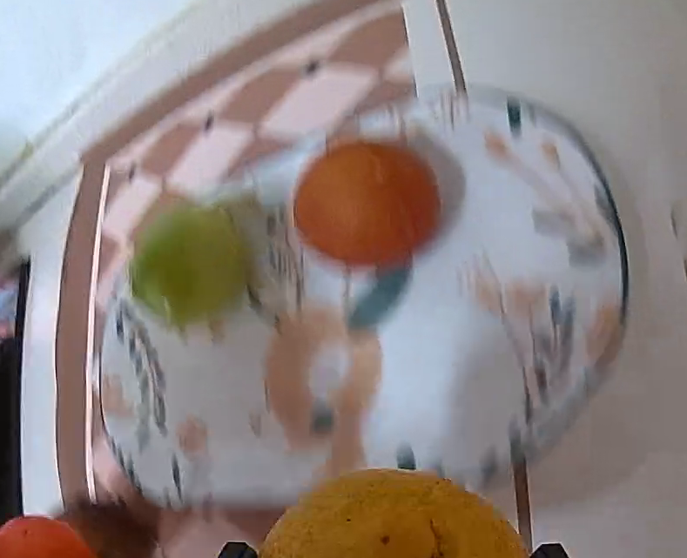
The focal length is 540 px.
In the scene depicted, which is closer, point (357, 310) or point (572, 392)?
point (572, 392)

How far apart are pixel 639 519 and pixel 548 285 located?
0.294 ft

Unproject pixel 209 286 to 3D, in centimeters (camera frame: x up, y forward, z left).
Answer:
(-0.2, 24.1, 6.1)

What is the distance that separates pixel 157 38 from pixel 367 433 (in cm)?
31.1

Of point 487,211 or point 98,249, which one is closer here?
point 487,211

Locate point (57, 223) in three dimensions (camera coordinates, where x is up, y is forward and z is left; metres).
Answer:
(0.064, 0.444, 0.259)

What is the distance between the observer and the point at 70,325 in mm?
381

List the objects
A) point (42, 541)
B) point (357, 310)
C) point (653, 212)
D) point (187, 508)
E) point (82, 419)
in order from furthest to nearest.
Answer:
point (82, 419), point (187, 508), point (357, 310), point (653, 212), point (42, 541)

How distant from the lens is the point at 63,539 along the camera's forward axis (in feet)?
0.513

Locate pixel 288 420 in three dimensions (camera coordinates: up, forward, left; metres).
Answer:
(-0.062, 0.232, 0.025)

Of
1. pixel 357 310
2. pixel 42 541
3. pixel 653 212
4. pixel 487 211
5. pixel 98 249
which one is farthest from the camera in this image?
pixel 98 249

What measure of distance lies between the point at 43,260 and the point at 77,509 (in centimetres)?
27.4

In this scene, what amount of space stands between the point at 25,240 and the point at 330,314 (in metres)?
0.408

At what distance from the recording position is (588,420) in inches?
6.80

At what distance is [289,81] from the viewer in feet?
1.027

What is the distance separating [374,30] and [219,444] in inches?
9.41

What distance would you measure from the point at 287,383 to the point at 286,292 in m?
0.043

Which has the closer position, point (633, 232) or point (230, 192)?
point (633, 232)

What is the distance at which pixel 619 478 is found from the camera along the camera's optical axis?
16.0cm

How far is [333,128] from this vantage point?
0.280 m

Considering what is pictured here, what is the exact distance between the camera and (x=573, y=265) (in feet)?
0.584

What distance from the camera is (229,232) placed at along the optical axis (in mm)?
244

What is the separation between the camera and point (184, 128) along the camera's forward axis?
0.360 metres
